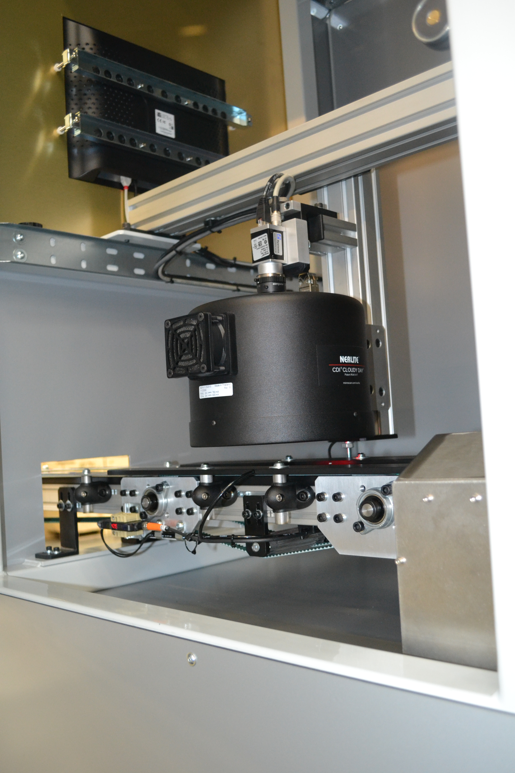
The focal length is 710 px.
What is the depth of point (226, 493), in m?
0.68
